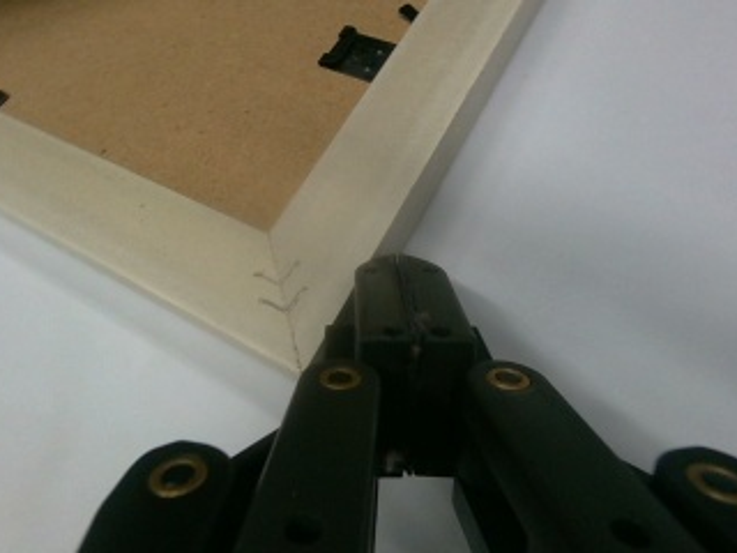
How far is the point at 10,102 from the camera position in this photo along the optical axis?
0.593 ft

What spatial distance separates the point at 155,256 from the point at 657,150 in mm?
145

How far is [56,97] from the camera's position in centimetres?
17.8

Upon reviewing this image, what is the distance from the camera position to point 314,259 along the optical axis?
12.0 cm

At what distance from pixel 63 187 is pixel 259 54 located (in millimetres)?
80

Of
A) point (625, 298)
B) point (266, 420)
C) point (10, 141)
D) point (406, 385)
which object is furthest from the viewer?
point (10, 141)

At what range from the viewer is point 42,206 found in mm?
150

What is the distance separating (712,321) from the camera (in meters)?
0.127

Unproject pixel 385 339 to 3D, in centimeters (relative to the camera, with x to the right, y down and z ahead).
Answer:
(0.3, 1.0, 7.6)

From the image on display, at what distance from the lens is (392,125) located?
0.143 m

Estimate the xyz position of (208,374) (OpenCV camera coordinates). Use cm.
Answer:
(-3.7, 2.2, 11.2)

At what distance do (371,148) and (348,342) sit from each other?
2.75 inches

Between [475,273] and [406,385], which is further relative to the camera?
[475,273]

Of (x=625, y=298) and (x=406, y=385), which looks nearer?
(x=406, y=385)

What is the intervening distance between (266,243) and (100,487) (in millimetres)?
78

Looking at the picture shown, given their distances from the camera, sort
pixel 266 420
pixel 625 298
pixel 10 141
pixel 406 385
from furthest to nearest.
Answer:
pixel 10 141 > pixel 625 298 > pixel 266 420 > pixel 406 385

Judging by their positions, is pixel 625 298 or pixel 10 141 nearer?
pixel 625 298

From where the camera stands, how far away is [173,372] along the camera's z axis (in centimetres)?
11.5

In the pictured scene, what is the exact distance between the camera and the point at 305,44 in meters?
0.174

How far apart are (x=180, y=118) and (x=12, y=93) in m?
0.075

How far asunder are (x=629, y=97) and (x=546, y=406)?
129mm

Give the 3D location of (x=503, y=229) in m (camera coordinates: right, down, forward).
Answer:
(0.038, -0.013, 0.143)

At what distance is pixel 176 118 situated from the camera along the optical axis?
16.8 centimetres
